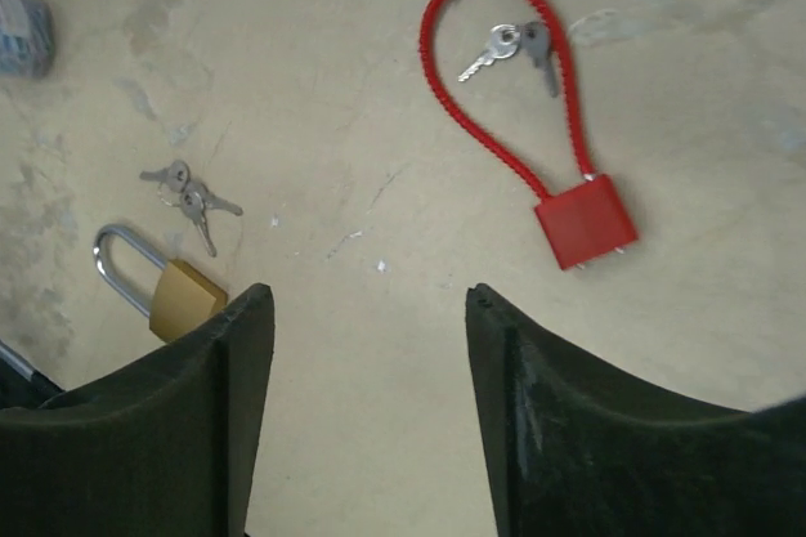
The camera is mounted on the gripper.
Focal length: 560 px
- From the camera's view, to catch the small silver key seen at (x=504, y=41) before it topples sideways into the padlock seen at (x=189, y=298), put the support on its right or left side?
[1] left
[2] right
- 1
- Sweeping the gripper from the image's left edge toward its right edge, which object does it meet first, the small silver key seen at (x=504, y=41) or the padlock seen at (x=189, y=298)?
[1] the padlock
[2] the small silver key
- 1
